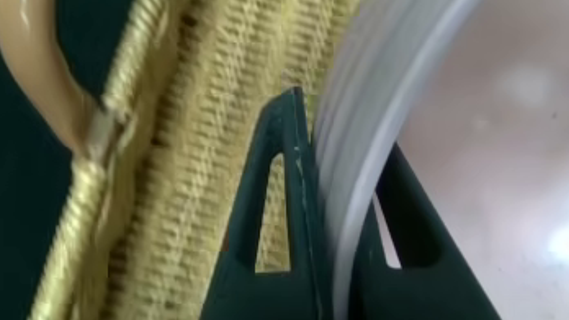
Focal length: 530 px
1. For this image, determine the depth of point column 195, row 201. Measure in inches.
8.5 inches or so.
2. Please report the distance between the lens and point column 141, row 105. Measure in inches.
Depth: 6.9 inches.
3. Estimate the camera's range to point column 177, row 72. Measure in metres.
Its depth is about 0.219 metres.
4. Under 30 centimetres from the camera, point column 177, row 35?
Yes.
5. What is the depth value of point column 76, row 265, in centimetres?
About 14.6 centimetres from the camera.
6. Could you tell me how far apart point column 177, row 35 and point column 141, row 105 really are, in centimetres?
Just about 5.1 centimetres.
